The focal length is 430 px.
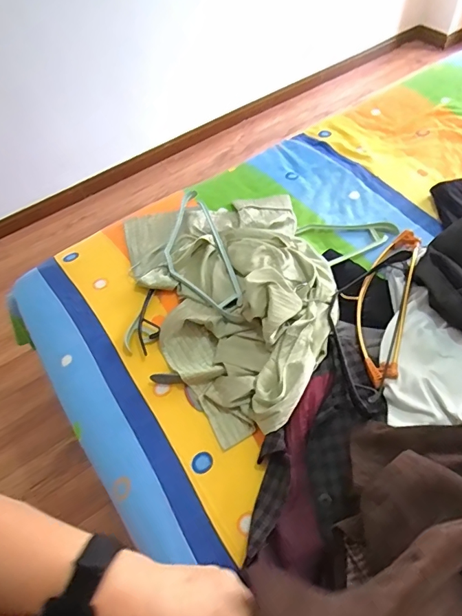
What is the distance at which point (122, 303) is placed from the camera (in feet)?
3.04

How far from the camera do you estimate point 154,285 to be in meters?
0.93

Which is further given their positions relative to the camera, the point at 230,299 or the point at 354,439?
the point at 230,299

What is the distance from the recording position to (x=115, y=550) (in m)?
0.32

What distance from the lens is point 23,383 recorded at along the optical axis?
4.614 ft

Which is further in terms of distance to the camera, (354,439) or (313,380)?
(313,380)

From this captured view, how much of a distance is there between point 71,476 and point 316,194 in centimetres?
106.1

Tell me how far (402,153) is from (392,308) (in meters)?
0.53

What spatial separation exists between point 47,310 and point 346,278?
0.65m

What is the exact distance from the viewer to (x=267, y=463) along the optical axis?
2.370 ft

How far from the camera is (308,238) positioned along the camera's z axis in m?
1.01

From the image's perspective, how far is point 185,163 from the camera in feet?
6.54

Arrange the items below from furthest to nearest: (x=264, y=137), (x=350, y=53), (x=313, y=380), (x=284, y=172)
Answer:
(x=350, y=53)
(x=264, y=137)
(x=284, y=172)
(x=313, y=380)

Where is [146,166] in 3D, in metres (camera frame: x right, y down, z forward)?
(-0.384, -0.650, 1.956)

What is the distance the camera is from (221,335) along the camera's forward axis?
84.5 cm

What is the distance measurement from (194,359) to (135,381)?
0.12m

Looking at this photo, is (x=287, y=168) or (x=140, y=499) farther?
(x=287, y=168)

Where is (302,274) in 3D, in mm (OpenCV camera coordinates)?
(148, -70, 896)

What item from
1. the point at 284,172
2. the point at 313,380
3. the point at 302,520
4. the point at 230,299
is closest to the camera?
the point at 302,520

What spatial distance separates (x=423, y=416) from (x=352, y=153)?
737 millimetres

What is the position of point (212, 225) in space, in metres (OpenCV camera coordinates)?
(-0.044, -0.196, 1.009)

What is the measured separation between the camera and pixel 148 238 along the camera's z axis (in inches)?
39.79

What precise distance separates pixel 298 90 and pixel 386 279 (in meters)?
1.64
